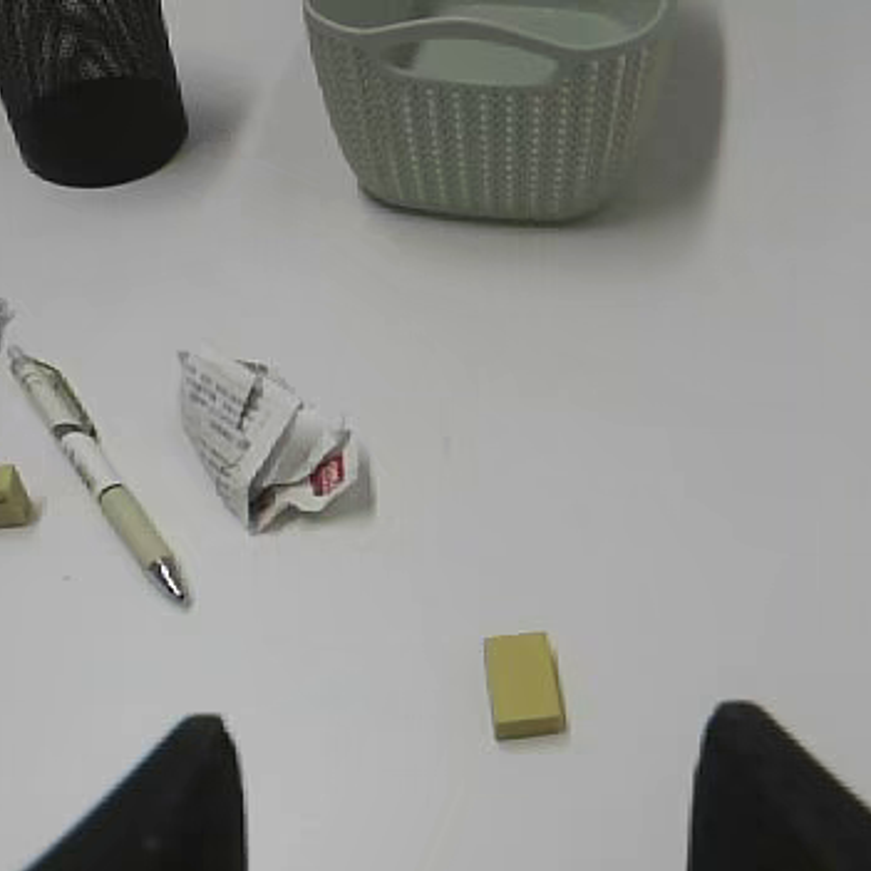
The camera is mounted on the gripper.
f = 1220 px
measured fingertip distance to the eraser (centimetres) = 25.6
